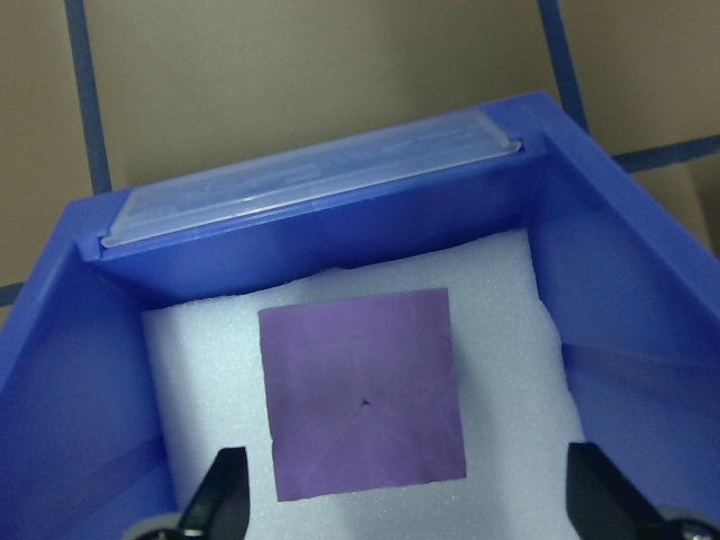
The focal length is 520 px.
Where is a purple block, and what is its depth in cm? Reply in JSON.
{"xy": [361, 390], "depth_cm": 15.8}
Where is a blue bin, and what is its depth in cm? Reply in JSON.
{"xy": [628, 287], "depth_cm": 15.3}
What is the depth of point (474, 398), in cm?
21.4
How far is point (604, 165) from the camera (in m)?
0.166
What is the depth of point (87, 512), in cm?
16.8
